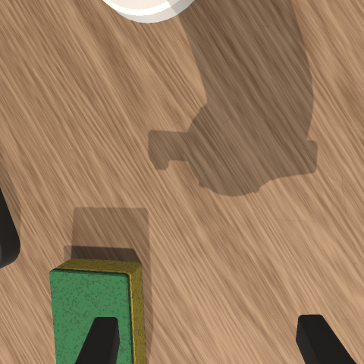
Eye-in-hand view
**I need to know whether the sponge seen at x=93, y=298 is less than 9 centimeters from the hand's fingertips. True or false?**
false

